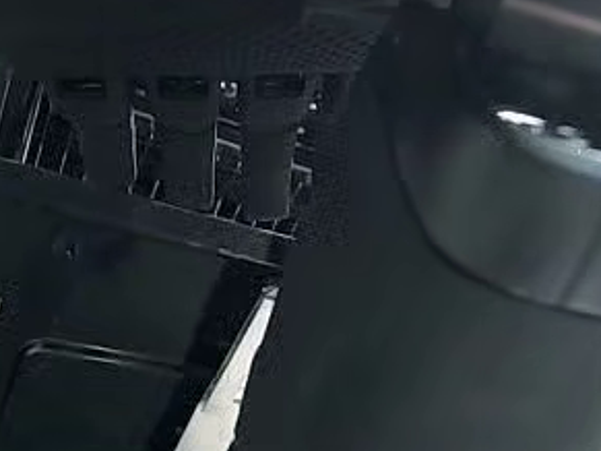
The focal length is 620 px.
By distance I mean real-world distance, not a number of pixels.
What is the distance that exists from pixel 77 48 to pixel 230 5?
0.021 m

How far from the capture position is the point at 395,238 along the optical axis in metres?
0.062

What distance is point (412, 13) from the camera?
0.061m

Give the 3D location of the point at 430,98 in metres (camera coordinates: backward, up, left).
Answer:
(-0.058, 0.012, -0.012)

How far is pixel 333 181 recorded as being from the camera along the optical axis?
0.068m

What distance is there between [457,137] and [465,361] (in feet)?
0.071

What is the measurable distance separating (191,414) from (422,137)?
0.844ft

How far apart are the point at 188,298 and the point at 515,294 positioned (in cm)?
20.5

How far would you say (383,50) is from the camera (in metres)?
0.063

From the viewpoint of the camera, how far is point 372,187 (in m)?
0.063

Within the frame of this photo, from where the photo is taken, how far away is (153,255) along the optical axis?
0.778 ft

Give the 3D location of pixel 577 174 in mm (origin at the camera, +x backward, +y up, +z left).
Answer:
(-53, 4, -22)

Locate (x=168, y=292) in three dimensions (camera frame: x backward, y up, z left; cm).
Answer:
(-24.8, -2.7, 5.3)

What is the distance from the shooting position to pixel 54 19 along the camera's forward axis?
0.065m

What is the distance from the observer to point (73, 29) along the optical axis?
0.067m

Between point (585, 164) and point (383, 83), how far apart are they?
0.020 meters

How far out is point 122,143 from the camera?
12.9cm
